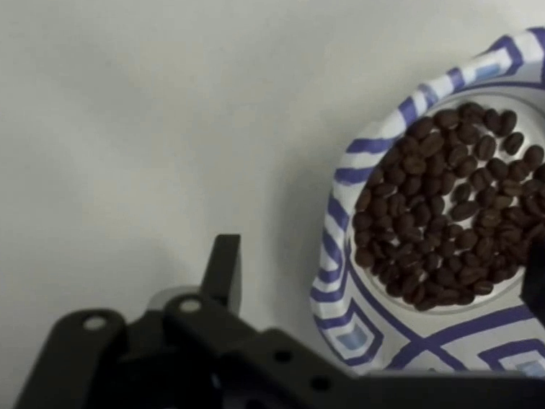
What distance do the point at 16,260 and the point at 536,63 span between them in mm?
188

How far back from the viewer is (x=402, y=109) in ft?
0.52

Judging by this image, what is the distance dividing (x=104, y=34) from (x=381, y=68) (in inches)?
3.80

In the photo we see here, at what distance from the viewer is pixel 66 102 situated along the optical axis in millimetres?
172

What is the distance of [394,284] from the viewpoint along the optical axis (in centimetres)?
22.5

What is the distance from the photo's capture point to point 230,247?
0.14 meters

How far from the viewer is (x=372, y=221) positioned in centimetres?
21.2

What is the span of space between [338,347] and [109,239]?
91 mm

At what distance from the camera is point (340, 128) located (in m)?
0.20

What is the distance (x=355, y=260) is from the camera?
0.21 metres

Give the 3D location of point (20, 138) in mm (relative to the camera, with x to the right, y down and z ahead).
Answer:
(-81, -22, 173)

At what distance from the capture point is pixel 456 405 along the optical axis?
8.9 centimetres

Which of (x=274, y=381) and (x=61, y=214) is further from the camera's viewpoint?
(x=61, y=214)

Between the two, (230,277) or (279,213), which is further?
(279,213)

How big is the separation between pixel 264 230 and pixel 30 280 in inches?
3.38

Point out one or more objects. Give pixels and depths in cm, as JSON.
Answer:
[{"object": "dark brown coffee beans", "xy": [430, 247], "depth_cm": 22.1}]

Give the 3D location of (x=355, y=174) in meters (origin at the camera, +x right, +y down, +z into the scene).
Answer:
(0.026, -0.009, 0.165)
